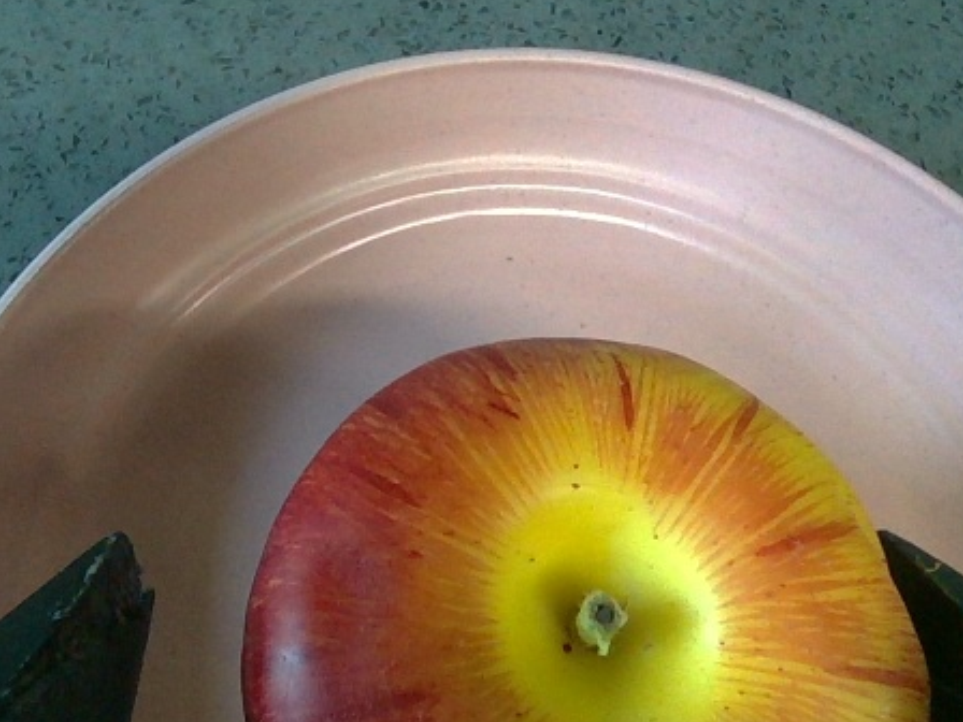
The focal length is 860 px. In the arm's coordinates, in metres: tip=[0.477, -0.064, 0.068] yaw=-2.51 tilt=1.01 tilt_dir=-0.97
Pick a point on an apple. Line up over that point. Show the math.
Apple: pixel (577, 615)
Where the gripper would land: (483, 545)
Error right in the picture ≈ 0.005 m
Error up in the picture ≈ -0.014 m
Picture right, in the arm's axes = (cos(yaw), sin(yaw)) = (cos(-2.51), sin(-2.51)) = (-0.807, -0.590)
Picture up, in the arm's axes = (-sin(yaw), cos(yaw)) = (0.590, -0.807)
Move = error right * picture right + error up * picture up = 0.005 * (-0.807, -0.590) + (-0.014) * (0.590, -0.807) = (-0.012, 0.008) m
Target = tip + move = (0.477, -0.064) + (-0.012, 0.008) = (0.465, -0.056) m
Distance to move = sqrt((-0.012)^2 + 0.008^2) = 0.014 m
Lined up already (within 0.02 m)? 0.014 < 0.02, so yes
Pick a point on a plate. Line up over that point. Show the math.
Plate: pixel (392, 213)
Where the gripper would land: (483, 545)
Error right in the picture ≈ -0.011 m
Error up in the picture ≈ 0.068 m
Picture right, in the arm's axes = (cos(yaw), sin(yaw)) = (cos(-2.51), sin(-2.51)) = (-0.807, -0.590)
Picture up, in the arm's axes = (-sin(yaw), cos(yaw)) = (0.590, -0.807)
Move = error right * picture right + error up * picture up = -0.011 * (-0.807, -0.590) + 0.068 * (0.590, -0.807) = (0.049, -0.048) m
Target = tip + move = (0.477, -0.064) + (0.049, -0.048) = (0.526, -0.112) m
Distance to move = sqrt(0.049^2 + (-0.048)^2) = 0.069 m
Lined up already (within 0.02 m)? 0.069 >= 0.02, so no
